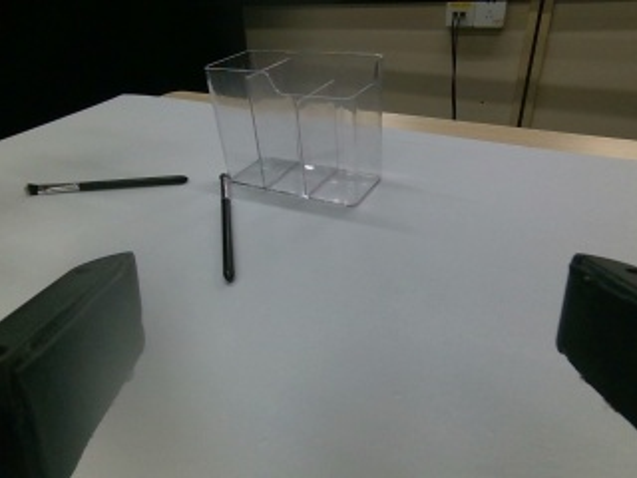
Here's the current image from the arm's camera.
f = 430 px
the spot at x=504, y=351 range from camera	21.1 cm
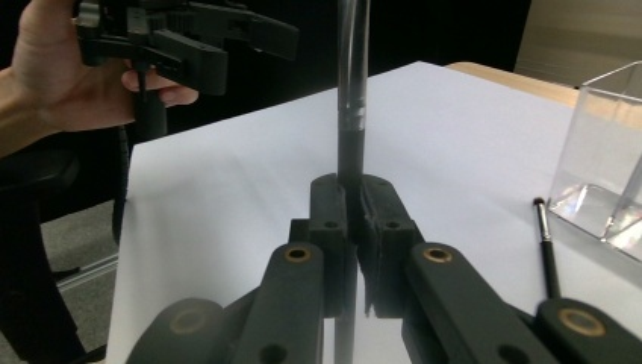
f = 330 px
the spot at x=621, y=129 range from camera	18.9 cm
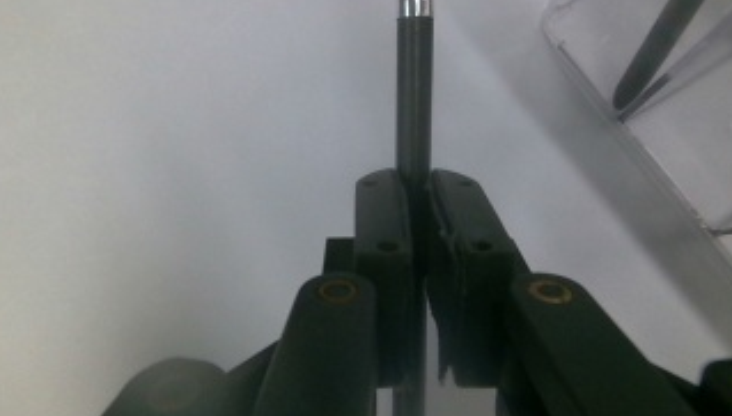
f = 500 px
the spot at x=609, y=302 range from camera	14.6 cm
